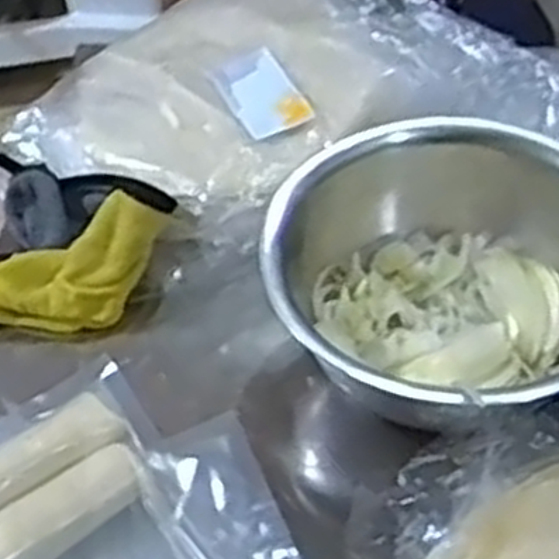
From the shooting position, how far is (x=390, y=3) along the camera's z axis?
2.655 feet

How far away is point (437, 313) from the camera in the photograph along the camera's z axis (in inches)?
24.49

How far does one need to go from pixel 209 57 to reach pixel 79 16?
1033 millimetres

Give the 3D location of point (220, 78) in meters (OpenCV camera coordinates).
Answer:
(-0.040, -0.134, 0.720)

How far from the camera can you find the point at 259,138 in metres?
0.676

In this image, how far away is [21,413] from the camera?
587 mm

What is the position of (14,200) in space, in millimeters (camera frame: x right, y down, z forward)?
(-171, -51, 678)

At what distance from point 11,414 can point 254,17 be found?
347 millimetres

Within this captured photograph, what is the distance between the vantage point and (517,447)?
1.756 feet

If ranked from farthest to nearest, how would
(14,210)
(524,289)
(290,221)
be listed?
(14,210) → (524,289) → (290,221)

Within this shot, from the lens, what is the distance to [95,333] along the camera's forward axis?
2.047 feet

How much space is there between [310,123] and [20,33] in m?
1.159

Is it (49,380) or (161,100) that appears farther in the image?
(161,100)

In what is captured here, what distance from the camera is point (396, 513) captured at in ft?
1.746

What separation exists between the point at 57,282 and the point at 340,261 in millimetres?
166

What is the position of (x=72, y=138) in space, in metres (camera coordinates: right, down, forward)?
(-0.138, -0.093, 0.701)

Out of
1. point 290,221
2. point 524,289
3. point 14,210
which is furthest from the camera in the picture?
point 14,210

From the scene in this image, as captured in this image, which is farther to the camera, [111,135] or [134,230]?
[111,135]

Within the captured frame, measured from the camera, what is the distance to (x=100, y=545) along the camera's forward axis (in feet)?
1.633

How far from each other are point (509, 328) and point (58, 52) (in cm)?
131.6

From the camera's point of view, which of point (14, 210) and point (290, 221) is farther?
point (14, 210)

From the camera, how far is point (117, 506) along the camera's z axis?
0.503 metres

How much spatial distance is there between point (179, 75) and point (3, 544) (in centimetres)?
36.1
